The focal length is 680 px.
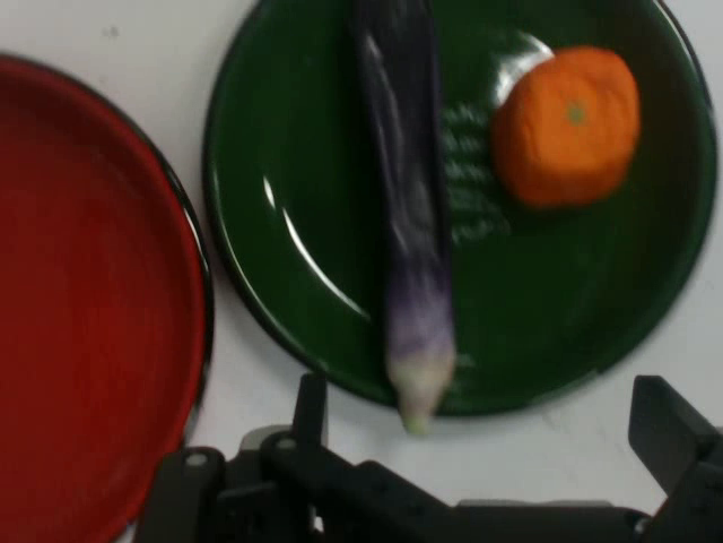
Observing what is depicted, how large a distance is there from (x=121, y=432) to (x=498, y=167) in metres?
0.217

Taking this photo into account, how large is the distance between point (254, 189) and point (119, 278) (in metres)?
0.080

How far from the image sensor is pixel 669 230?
12.50 inches

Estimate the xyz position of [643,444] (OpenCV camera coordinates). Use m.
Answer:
(0.065, 0.040, 0.160)

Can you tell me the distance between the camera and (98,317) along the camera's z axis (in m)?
0.331

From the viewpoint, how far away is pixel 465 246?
1.079ft

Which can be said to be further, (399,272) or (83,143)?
(83,143)

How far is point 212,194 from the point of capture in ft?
1.004

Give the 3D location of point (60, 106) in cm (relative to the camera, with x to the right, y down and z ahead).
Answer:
(-13.7, -7.5, 31.4)

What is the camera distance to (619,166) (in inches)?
11.44

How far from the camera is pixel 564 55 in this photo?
290mm

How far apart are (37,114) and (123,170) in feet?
0.164

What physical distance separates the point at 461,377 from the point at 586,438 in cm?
6.7

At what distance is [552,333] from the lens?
0.323 m

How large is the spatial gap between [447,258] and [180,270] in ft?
0.397

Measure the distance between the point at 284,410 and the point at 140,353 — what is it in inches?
2.90

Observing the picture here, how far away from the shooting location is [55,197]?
33.5 centimetres

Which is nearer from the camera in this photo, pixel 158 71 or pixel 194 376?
pixel 194 376

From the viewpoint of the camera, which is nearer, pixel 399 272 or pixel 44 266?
pixel 399 272

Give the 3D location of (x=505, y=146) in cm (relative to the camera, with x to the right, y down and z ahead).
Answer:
(6.3, -5.5, 30.4)

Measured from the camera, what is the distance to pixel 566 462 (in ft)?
1.061
